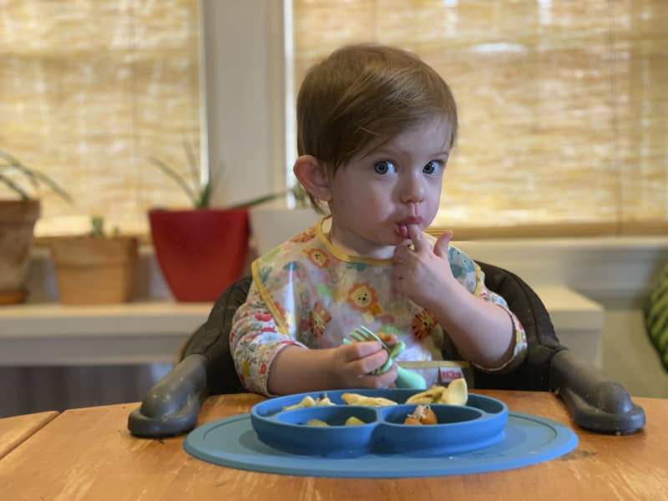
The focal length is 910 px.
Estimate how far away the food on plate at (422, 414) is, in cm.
76.1
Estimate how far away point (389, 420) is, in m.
0.722
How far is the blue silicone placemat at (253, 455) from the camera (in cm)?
71.7
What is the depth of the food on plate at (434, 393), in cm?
81.7
